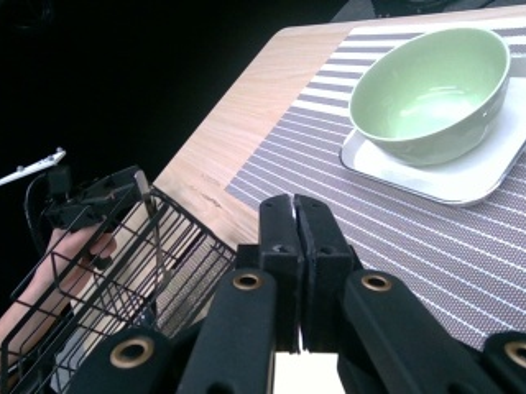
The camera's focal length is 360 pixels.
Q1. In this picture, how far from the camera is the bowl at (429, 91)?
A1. 13.1 in

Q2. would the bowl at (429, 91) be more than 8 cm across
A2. yep

